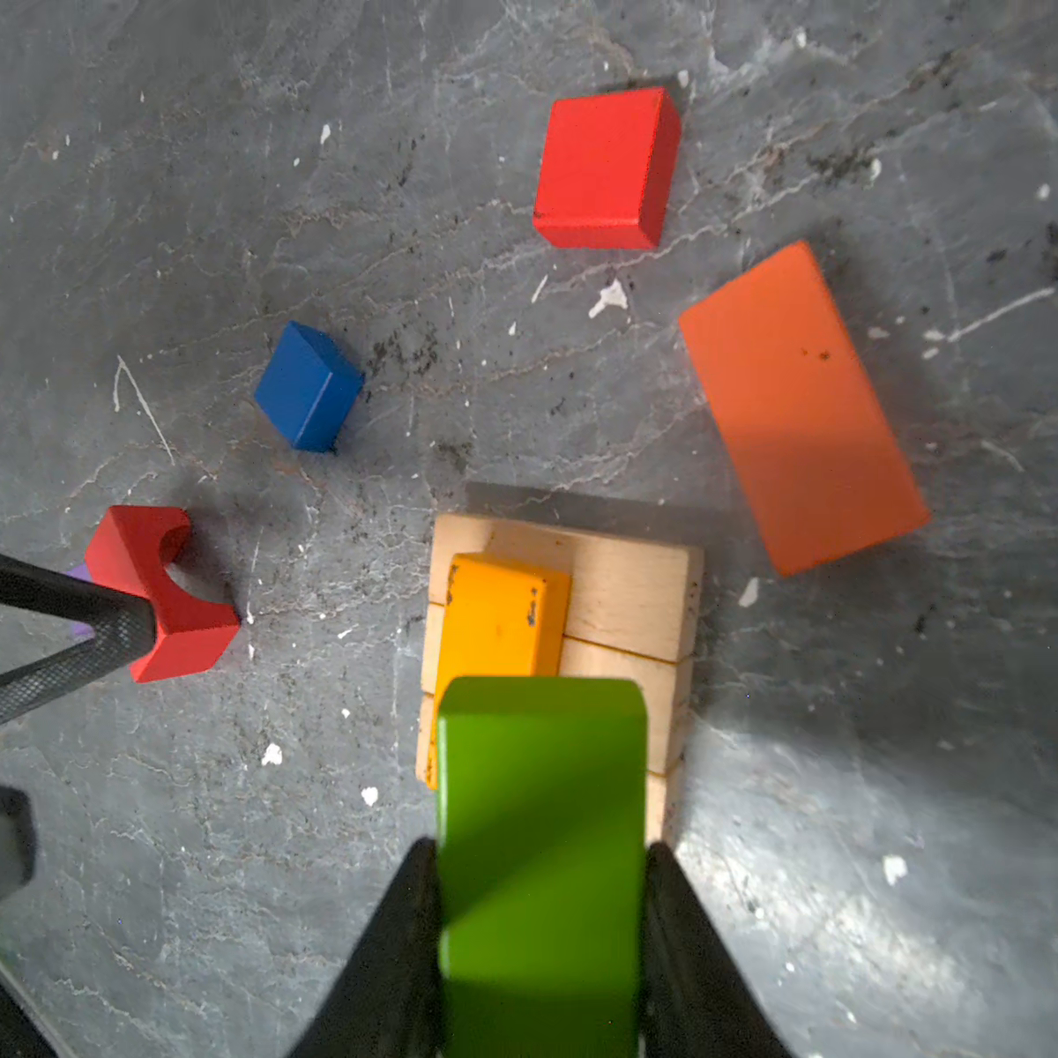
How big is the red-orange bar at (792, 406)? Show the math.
True size ≈ 5.9 cm
Edges: (735, 279), (856, 550)
Size in the image = √((856 − 735)² + (550 − 279)²) = 297 px
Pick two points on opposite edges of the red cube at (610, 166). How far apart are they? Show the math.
True size ≈ 3.3 cm
Edges: (543, 156), (671, 177)
Size in the image = √((671 − 543)² + (177 − 156)²) = 130 px
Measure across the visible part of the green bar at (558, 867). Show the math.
True size ≈ 2.8 cm
Edges: (437, 867), (643, 867)
Size in the image = 643 − 437 = 206 px
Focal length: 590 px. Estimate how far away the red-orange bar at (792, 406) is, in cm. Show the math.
Depth = focal length × true size ÷ size in the image = 590 × 5.9 ÷ 297 = 11.7 cm
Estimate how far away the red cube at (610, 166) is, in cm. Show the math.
Depth = focal length × true size ÷ size in the image = 590 × 3.3 ÷ 130 = 15.0 cm
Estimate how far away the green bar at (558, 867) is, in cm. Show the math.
Depth = focal length × true size ÷ size in the image = 590 × 2.8 ÷ 206 = 8.0 cm
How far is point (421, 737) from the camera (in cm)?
17.2
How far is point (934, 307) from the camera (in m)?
0.123
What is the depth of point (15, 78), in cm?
34.1
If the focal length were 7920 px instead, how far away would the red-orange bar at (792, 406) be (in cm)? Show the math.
Depth = focal length × true size ÷ size in the image = 7920 × 5.9 ÷ 297 = 157.3 cm
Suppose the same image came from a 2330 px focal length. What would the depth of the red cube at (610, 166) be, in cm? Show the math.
Depth = focal length × true size ÷ size in the image = 2330 × 3.3 ÷ 130 = 59.1 cm
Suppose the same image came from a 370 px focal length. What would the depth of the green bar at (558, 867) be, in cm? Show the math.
Depth = focal length × true size ÷ size in the image = 370 × 2.8 ÷ 206 = 5.0 cm
